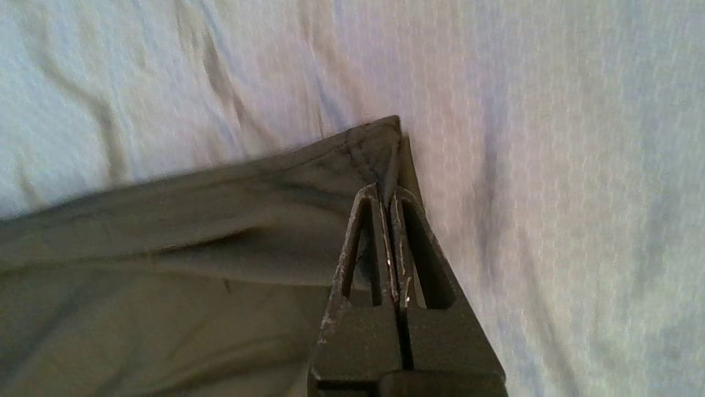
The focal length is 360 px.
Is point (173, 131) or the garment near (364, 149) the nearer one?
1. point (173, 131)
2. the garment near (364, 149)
2.
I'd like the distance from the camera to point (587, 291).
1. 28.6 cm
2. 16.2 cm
2.
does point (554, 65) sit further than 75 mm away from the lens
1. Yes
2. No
1.
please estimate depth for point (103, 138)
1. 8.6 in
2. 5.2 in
1.
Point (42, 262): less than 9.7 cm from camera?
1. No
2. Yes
1.
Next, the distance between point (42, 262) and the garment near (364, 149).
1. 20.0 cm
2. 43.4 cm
1.
